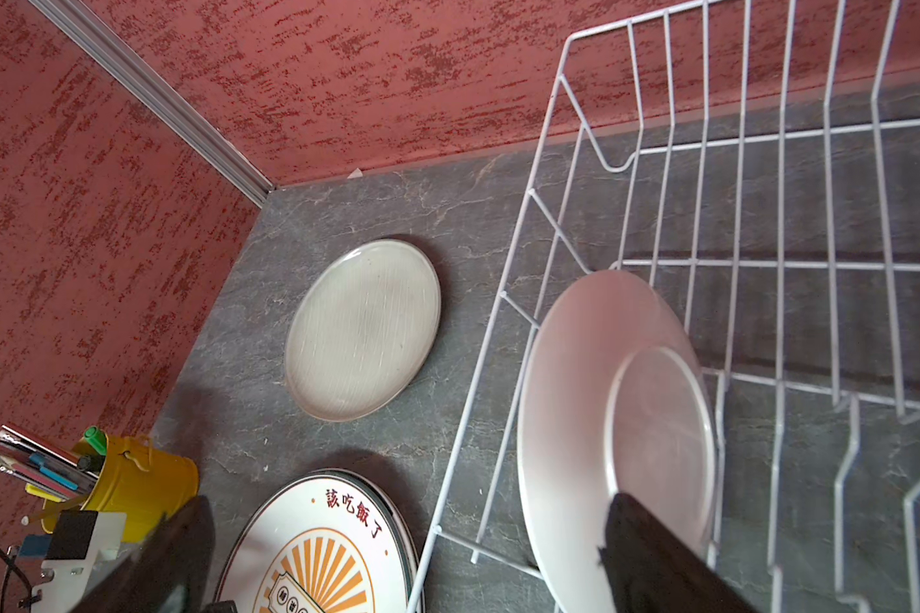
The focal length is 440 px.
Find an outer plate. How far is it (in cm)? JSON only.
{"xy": [368, 312], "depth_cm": 50.4}
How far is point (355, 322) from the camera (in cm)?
50.8
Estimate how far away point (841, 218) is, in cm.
31.3
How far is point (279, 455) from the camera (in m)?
0.48
